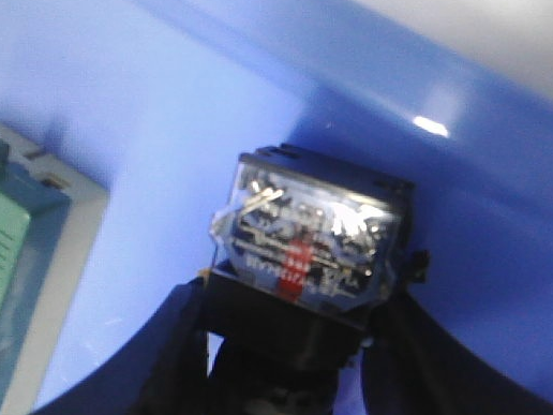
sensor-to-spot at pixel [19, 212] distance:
5.1 inches
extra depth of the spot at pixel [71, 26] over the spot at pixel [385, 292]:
1.7 inches
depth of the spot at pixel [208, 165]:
5.5 inches
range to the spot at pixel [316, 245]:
4.0 inches
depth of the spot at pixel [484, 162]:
3.5 inches
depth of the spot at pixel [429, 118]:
3.6 inches
